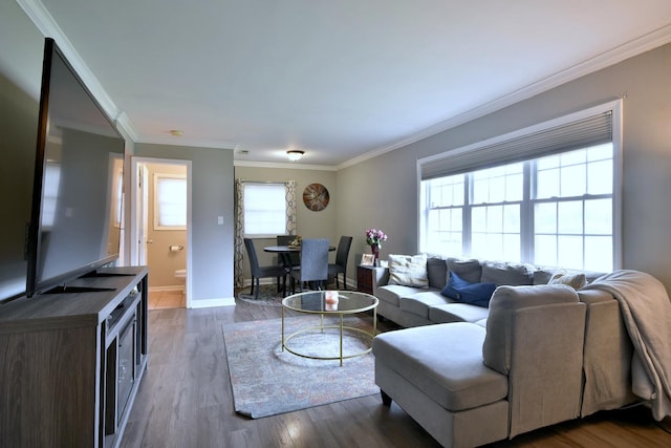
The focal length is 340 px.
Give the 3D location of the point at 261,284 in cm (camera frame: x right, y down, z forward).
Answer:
(-144, 119, 670)

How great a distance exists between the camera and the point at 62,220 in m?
1.57

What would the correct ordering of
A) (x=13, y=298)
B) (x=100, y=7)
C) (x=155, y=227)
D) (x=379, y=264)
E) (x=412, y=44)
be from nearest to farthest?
(x=13, y=298) → (x=100, y=7) → (x=412, y=44) → (x=379, y=264) → (x=155, y=227)

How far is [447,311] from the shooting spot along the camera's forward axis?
9.72 ft

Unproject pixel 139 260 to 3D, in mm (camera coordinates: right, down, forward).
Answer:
(-2796, 525, 4918)

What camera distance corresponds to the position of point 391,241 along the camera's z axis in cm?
532

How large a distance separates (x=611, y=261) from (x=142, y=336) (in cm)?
372

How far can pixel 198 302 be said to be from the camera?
4992 mm

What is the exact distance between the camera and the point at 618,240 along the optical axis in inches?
98.0

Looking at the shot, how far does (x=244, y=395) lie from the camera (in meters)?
2.42

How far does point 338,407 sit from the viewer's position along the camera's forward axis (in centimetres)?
227

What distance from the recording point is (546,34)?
2209mm

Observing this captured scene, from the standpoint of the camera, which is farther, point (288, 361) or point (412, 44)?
point (288, 361)

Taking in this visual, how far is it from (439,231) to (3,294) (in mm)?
4046

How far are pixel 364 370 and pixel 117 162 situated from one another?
2.47 m

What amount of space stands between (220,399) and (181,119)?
10.0ft

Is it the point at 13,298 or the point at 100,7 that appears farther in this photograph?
the point at 100,7

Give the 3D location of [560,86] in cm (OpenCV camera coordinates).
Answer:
(188, -115, 287)

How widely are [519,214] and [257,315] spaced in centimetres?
332

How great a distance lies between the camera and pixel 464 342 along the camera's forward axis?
2.14 meters

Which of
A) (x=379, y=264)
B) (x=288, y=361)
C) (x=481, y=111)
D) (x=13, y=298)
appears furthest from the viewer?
(x=379, y=264)

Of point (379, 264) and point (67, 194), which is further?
point (379, 264)

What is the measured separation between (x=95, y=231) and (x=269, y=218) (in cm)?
481
